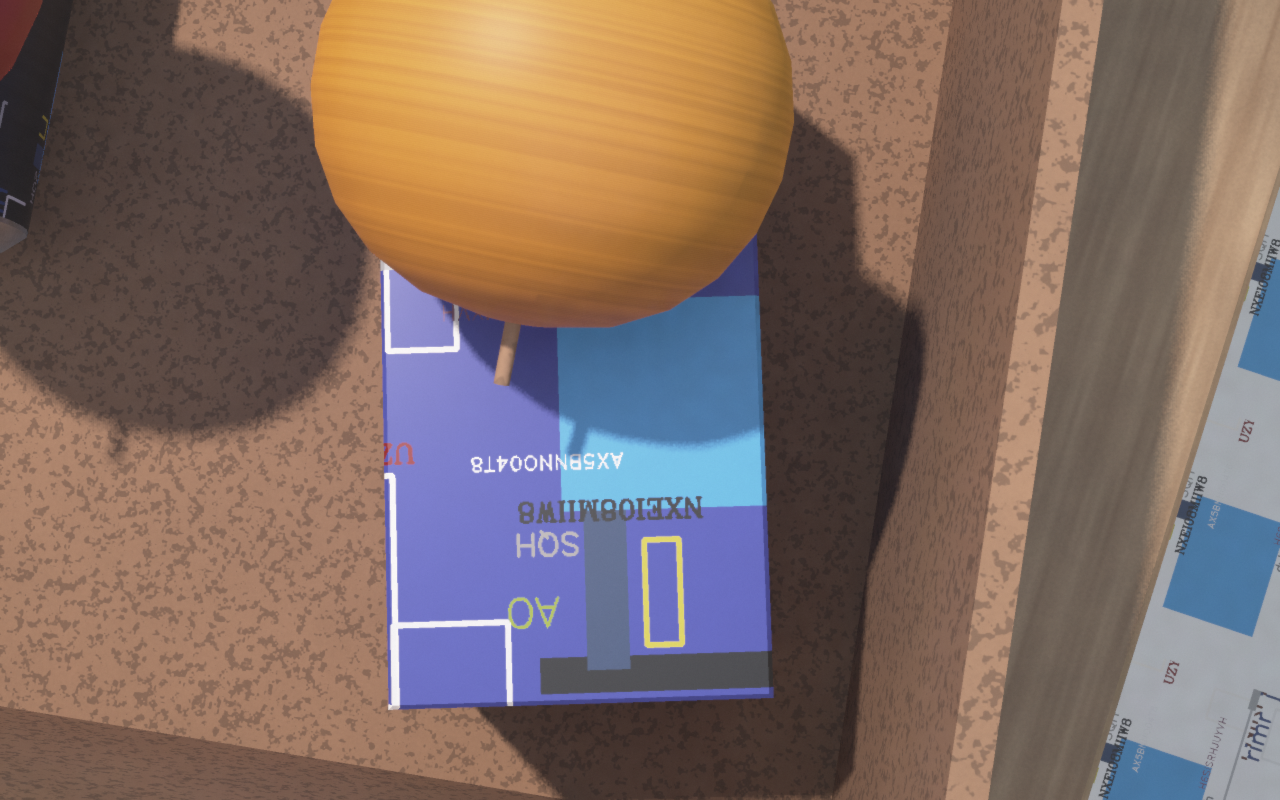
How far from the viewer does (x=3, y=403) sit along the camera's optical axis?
0.365 m

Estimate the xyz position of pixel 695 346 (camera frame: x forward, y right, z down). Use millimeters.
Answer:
(287, 10, -9)

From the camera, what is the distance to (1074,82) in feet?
0.826

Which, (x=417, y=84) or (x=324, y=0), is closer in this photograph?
(x=417, y=84)

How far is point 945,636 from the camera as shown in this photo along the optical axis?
0.863ft

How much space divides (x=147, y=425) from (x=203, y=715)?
64mm

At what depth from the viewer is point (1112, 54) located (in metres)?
0.375

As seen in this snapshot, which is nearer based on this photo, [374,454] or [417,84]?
[417,84]

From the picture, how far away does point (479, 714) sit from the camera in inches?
14.16

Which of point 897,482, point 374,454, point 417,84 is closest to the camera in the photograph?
point 417,84

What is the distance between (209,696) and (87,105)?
13.3 centimetres

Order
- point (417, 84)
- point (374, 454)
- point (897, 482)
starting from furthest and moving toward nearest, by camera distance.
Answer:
point (374, 454) → point (897, 482) → point (417, 84)

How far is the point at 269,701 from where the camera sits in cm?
36.0

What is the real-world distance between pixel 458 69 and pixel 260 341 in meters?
0.162

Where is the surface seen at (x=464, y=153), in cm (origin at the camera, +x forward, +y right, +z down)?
(22.1, -2.3, -3.3)

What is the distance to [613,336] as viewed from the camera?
287 millimetres

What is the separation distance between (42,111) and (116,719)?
130 mm

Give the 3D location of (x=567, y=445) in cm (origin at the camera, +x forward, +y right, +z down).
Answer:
(28.5, -1.2, 0.8)

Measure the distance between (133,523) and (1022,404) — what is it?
20.5 centimetres

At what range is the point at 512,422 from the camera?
286 mm

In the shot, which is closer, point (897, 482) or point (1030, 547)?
point (897, 482)

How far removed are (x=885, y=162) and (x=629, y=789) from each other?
148 millimetres

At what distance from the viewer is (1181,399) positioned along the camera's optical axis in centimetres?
36.8
